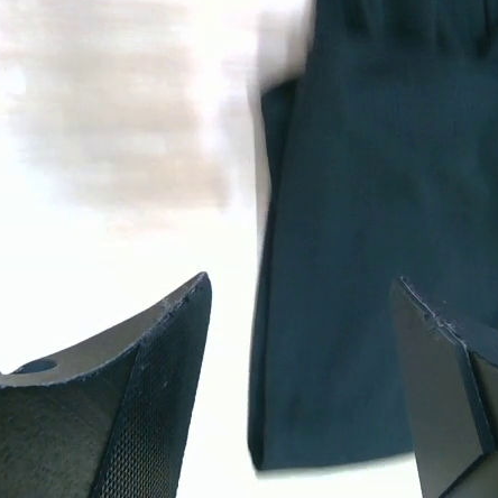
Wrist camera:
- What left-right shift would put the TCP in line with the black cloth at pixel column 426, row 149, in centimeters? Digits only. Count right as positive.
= 6.8
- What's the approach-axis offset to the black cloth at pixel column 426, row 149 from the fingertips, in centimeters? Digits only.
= 11.2
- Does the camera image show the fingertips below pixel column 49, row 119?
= yes
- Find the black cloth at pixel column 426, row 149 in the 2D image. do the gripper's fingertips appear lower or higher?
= lower
